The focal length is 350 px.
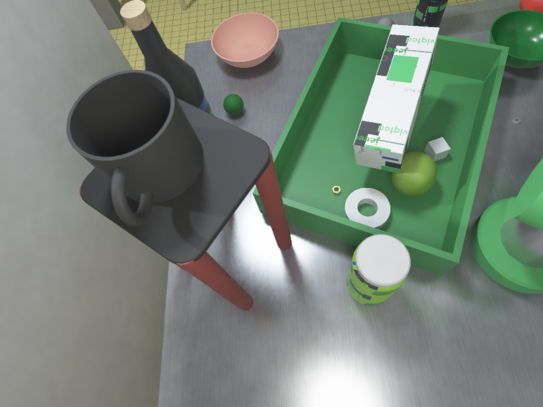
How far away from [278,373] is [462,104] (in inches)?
22.02

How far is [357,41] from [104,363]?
0.78m

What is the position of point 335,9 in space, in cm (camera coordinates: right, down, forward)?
(32.7, -98.9, 180.8)

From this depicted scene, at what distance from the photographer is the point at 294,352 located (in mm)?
511

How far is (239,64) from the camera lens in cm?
71.1

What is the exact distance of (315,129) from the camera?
2.181 feet

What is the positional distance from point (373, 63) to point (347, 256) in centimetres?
40.5

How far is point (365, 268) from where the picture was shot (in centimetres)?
41.3

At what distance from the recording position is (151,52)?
444 millimetres

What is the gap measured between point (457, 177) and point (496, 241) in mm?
128

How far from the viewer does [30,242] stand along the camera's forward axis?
507 millimetres

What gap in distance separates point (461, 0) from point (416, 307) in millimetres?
1809

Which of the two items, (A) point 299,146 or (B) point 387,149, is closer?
(B) point 387,149

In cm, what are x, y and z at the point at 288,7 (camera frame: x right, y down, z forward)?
(8.7, -103.2, 186.2)

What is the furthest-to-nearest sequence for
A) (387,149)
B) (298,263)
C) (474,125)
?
(474,125), (298,263), (387,149)

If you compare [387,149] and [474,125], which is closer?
[387,149]

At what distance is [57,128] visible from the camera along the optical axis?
1.924 ft

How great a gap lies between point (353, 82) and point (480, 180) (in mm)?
296

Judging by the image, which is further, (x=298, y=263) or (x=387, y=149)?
(x=298, y=263)

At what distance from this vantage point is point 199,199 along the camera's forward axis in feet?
1.05

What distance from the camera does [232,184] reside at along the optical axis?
0.32 m

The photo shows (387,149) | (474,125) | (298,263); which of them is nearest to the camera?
(387,149)

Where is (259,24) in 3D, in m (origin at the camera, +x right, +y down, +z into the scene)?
(-0.026, -0.387, 0.764)
